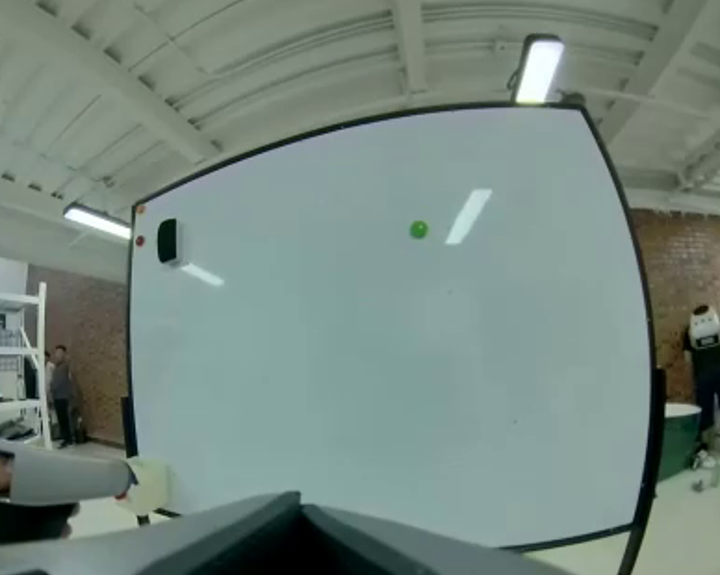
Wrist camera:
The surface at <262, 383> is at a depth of 51.2 centimetres.
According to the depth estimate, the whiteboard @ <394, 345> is 49.8 centimetres from the camera.
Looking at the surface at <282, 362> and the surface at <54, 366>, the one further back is the surface at <54, 366>.
